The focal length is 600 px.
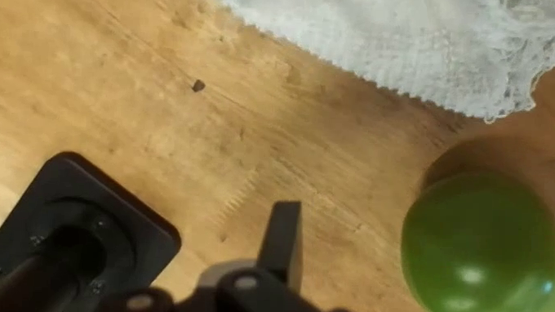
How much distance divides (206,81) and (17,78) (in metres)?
0.090

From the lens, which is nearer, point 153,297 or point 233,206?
point 153,297

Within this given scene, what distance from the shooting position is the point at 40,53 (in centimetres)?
28.5

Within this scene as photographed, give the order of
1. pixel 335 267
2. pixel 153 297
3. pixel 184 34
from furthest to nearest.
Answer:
pixel 335 267 > pixel 184 34 > pixel 153 297

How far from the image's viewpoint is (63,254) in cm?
29.4

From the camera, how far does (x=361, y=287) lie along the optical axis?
29.4cm

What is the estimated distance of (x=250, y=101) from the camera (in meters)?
0.269

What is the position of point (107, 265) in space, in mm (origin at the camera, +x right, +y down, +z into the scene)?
(-83, 54, 309)

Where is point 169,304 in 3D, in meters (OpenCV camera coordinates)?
(-0.019, 0.026, 0.110)

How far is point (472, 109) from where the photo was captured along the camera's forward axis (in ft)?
0.693

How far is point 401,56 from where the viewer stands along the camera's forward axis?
0.654ft

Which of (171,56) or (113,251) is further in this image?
(113,251)

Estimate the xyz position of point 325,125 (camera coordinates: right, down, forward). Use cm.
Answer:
(2.1, -1.4, 26.5)

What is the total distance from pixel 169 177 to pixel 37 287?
7.2 centimetres

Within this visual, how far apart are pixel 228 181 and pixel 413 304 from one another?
10.9cm

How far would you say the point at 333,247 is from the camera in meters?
0.288

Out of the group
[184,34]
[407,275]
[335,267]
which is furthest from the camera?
[335,267]

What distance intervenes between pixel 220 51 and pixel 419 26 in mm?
101

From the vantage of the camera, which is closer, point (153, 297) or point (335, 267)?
point (153, 297)

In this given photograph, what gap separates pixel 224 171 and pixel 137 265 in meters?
0.069

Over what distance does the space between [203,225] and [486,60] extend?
0.165 m

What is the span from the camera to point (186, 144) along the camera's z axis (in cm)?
28.6

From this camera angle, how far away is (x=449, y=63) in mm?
198
